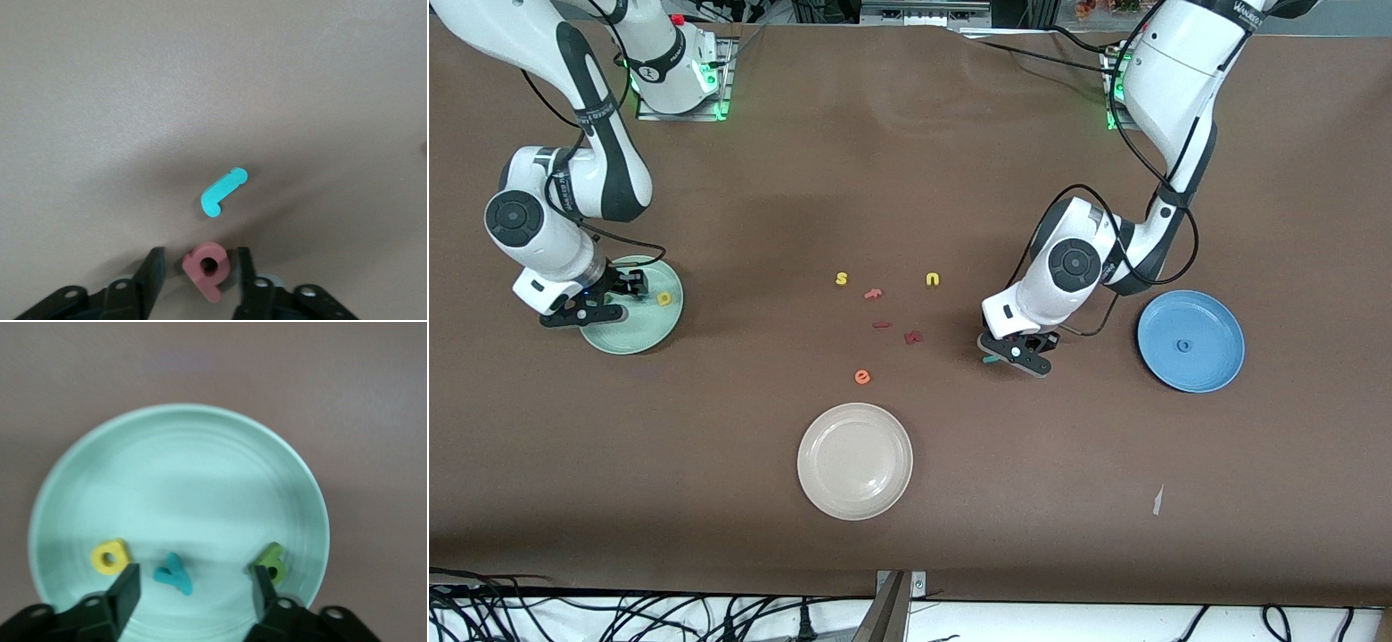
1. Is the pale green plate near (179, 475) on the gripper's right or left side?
left
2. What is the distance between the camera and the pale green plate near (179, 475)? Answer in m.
0.181 meters
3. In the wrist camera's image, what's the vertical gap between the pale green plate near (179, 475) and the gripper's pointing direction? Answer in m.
up: 0.062 meters
